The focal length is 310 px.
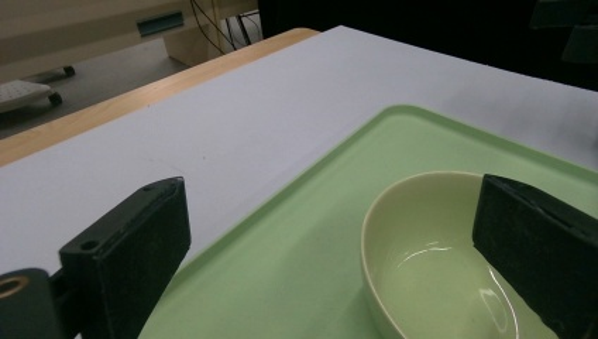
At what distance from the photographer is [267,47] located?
1.816 ft

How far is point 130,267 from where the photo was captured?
0.064m

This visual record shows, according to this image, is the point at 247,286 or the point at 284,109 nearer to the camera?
the point at 247,286

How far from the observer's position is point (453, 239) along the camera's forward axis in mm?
211

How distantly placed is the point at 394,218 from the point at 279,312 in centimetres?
9.3

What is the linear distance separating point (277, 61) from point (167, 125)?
208mm

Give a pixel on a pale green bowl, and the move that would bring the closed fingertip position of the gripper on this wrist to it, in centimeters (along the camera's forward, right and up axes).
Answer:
(423, 260), offset (9.6, 7.6, -5.6)

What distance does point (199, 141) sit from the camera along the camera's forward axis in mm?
318

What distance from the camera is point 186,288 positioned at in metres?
0.197

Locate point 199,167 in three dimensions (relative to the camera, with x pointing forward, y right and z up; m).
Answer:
(0.288, -0.093, 0.001)

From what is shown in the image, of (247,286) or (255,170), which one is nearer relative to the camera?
(247,286)

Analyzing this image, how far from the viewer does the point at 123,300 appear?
6.2cm

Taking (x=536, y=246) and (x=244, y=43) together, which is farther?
(x=244, y=43)

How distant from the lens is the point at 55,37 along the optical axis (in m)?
1.060

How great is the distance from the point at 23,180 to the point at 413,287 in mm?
339

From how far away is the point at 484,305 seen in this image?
0.186 metres

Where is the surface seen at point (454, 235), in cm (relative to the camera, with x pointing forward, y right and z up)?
(21.0, 10.9, -4.6)

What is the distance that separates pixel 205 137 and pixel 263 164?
0.077 metres
